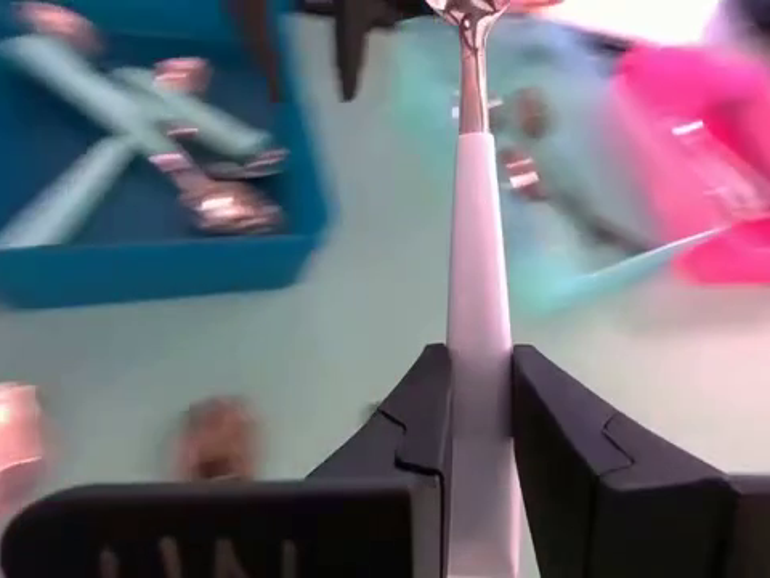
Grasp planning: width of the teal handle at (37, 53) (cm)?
That'd be about 2.6 cm.

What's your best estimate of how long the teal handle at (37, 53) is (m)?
Estimated 0.118 m.

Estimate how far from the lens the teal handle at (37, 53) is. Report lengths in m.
I'd say 0.322 m.

